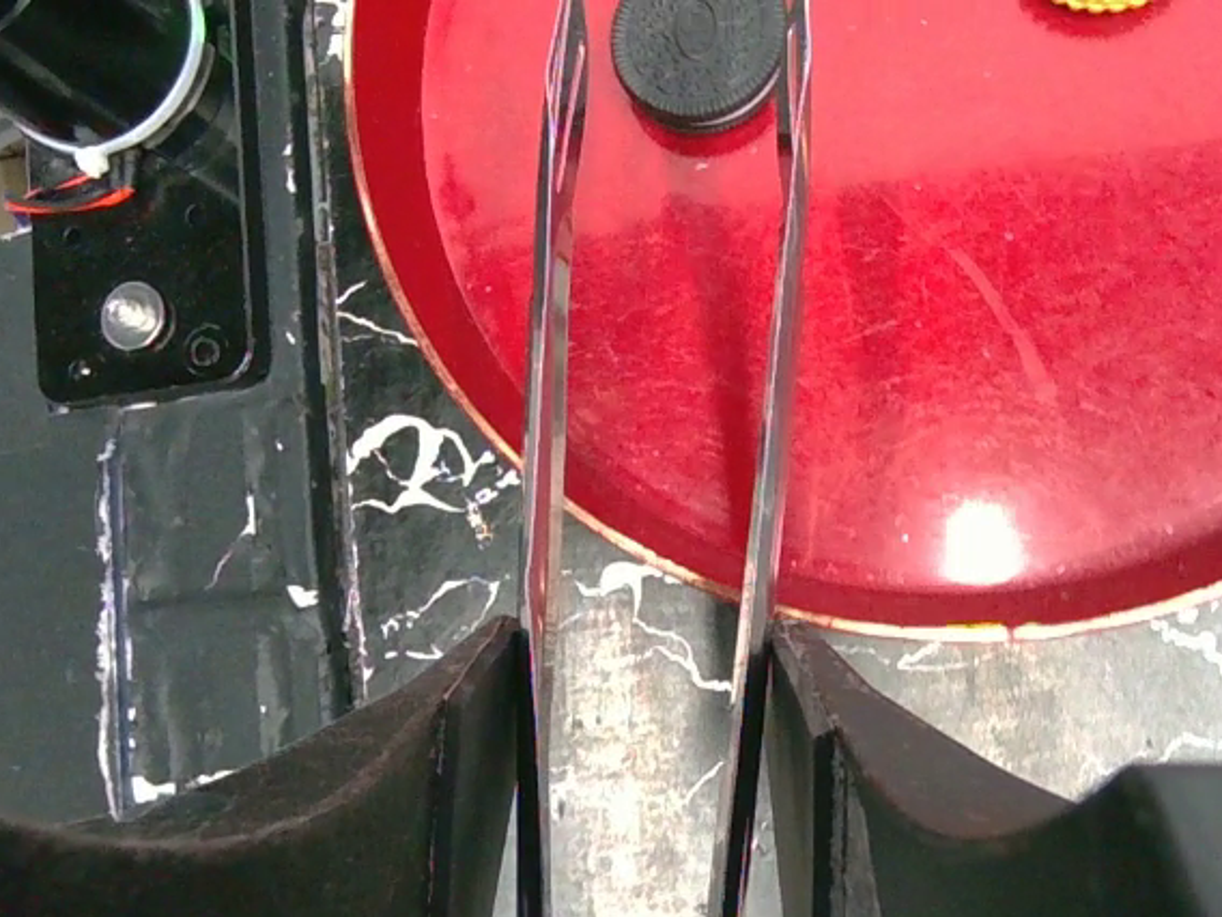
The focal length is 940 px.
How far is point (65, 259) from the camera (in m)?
0.272
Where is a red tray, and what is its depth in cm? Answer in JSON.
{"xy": [1177, 323], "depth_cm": 22.5}
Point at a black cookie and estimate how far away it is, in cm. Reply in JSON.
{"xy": [698, 48], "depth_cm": 23.6}
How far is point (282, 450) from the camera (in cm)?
26.4
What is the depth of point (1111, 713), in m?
0.225
